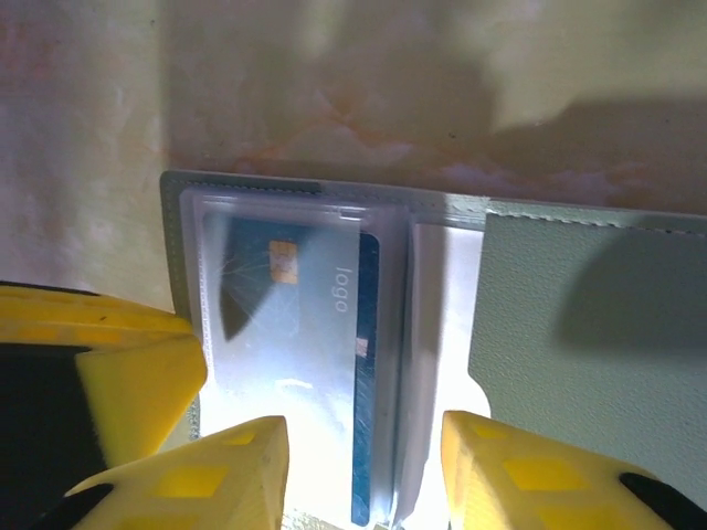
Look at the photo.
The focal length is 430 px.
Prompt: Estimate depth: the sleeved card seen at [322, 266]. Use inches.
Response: Approx. 4.2 inches

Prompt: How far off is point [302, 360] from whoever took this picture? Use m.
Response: Approx. 0.117 metres

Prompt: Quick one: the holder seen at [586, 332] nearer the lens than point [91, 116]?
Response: Yes

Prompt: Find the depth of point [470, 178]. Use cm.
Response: Approx. 9.8 centimetres

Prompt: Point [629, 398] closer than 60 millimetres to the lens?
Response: No

